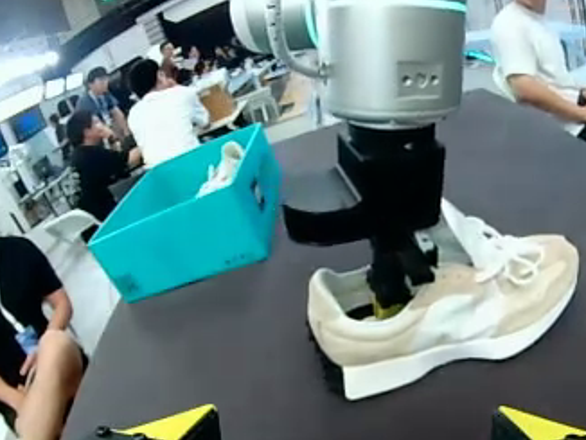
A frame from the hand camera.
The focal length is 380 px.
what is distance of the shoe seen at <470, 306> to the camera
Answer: 29.0 centimetres
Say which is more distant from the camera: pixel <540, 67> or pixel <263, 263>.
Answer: pixel <540, 67>
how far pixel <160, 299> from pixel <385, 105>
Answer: 54.8 centimetres
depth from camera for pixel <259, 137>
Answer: 80.4 centimetres
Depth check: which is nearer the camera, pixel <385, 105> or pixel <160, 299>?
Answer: pixel <385, 105>
